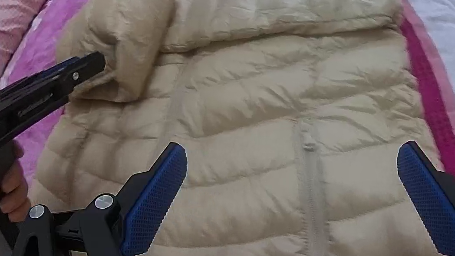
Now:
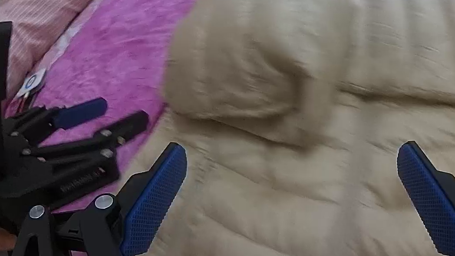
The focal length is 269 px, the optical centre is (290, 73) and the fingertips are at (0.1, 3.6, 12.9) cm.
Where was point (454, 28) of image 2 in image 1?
out of view
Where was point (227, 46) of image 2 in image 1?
[79, 37]
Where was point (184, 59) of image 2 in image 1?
[61, 57]
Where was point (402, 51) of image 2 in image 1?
[211, 6]
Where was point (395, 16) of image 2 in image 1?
out of view
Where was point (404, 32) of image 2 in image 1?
out of view
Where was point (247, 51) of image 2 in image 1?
[88, 36]
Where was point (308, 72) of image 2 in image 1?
[117, 38]
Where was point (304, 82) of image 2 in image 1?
[116, 47]
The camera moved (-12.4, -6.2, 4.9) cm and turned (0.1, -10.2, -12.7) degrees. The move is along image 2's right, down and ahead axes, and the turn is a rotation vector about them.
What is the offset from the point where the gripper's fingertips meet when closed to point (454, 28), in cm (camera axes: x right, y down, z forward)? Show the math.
Match in image 1: out of view, so can't triangulate
Depth ≈ 23.6 cm
Right of the camera ≈ 16.7 cm
Down from the camera ≈ -4.6 cm
Offset = (right, down, depth) − fingertips = (16.7, -4.6, 23.6) − (0.1, 3.6, 12.9) = (16.6, -8.2, 10.7) cm
Is that point where the fingertips would close? no
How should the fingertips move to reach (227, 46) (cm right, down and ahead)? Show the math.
Match in image 1: (79, 37)
Lens distortion: too large to triangulate
Depth ≈ 22.0 cm
Right of the camera ≈ -5.3 cm
Down from the camera ≈ -2.3 cm
Offset = (right, down, depth) − fingertips = (-5.3, -2.3, 22.0) − (0.1, 3.6, 12.9) = (-5.4, -5.9, 9.1) cm
Is that point where the fingertips would close? no
